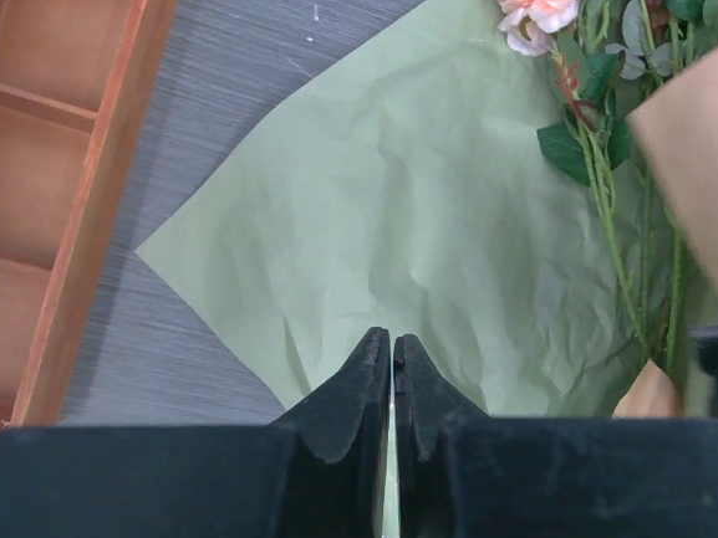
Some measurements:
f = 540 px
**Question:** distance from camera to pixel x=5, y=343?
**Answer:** 318 millimetres

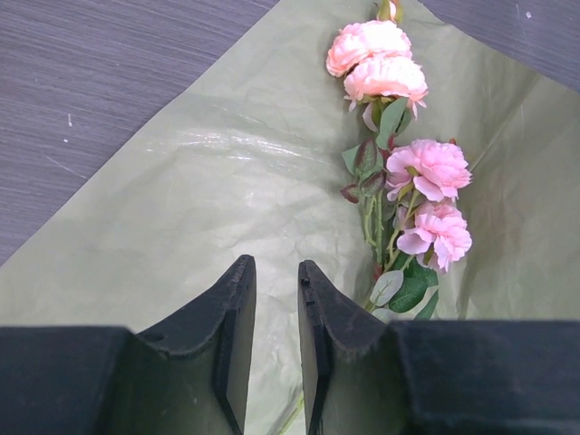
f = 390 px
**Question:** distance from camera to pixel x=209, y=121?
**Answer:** 349 millimetres

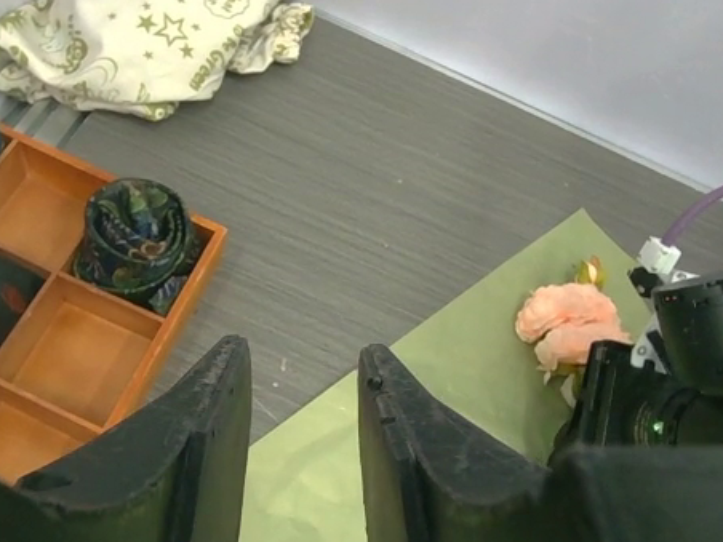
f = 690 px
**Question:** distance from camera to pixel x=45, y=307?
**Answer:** 463 millimetres

